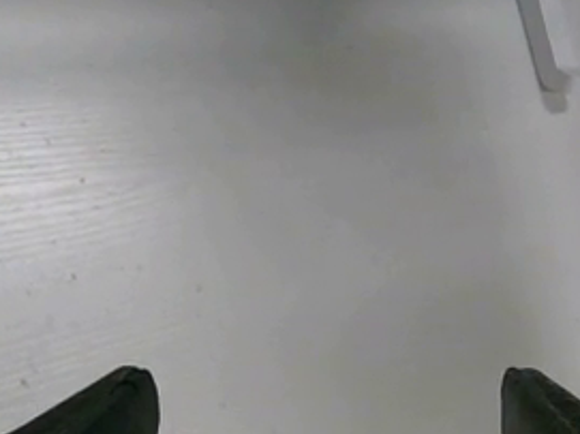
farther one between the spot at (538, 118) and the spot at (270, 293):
The spot at (538, 118).
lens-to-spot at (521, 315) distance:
23 inches.
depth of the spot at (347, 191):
21 inches.
